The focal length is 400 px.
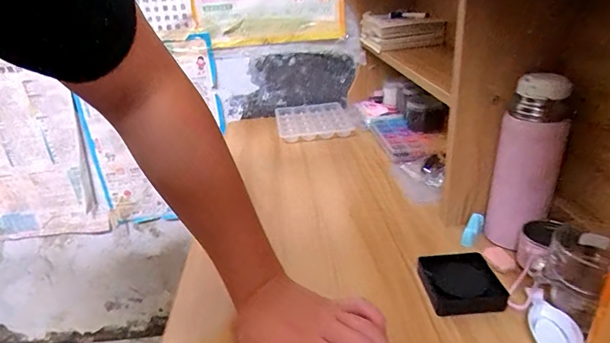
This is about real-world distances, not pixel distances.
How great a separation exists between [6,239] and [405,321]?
115.7 centimetres

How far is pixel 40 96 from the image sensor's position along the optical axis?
964mm

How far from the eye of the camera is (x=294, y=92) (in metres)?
1.02

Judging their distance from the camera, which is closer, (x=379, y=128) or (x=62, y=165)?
(x=379, y=128)

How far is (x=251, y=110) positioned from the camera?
3.366 ft

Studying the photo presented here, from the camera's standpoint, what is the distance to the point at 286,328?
373mm

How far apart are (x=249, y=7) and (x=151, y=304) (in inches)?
37.24

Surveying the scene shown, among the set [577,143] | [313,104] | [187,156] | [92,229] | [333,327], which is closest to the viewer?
[333,327]

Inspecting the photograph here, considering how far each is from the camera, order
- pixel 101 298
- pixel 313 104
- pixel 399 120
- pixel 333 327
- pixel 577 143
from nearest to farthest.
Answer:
pixel 333 327, pixel 577 143, pixel 399 120, pixel 313 104, pixel 101 298

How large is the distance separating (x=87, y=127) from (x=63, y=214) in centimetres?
26.7

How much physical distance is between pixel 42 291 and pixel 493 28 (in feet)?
4.48

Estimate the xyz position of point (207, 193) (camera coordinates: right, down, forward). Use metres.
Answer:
(-0.102, 0.023, 0.417)

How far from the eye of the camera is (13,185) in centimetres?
104.5

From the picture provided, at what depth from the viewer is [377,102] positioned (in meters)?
0.96

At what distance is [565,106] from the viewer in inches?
17.27

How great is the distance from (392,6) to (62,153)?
89.7 centimetres

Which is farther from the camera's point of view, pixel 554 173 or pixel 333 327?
pixel 554 173

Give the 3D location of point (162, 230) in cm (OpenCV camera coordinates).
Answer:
(-41.3, 17.2, 116.0)

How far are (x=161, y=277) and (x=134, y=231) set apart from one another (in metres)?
0.18

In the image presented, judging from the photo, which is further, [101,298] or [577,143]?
[101,298]

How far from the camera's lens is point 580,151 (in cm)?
45.3

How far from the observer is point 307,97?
101.2 cm

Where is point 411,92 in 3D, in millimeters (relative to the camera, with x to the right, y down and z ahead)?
(223, -167, 842)
